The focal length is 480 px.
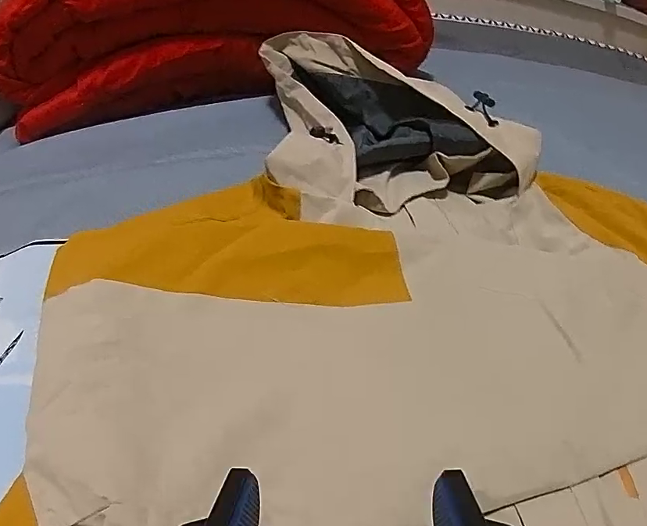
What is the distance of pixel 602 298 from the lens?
1.020ft

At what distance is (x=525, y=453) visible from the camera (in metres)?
0.224

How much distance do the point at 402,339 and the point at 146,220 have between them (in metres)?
0.227

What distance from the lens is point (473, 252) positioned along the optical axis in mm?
335

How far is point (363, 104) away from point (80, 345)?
372mm

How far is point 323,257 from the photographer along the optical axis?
314 millimetres

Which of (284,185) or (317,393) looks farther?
(284,185)

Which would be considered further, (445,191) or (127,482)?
(445,191)

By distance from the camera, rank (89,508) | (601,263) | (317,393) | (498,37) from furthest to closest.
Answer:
(498,37) → (601,263) → (317,393) → (89,508)

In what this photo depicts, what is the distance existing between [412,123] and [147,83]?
13.04 inches

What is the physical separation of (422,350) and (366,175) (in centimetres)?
18.2

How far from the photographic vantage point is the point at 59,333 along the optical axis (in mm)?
268

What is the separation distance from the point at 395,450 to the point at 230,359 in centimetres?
10.3

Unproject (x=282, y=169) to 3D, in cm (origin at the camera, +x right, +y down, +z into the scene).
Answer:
(-3.1, -7.1, 35.7)

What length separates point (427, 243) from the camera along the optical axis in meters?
0.339

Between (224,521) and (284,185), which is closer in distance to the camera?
(224,521)

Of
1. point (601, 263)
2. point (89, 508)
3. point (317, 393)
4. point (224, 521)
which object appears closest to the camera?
point (224, 521)

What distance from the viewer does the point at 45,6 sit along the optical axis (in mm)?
424

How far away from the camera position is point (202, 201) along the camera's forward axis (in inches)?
16.02

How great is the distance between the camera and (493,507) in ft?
0.668

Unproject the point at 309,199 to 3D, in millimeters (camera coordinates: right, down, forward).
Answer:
(-10, -47, 352)

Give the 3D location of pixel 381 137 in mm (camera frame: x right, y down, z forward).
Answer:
(58, -130, 484)

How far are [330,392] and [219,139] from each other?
352 mm
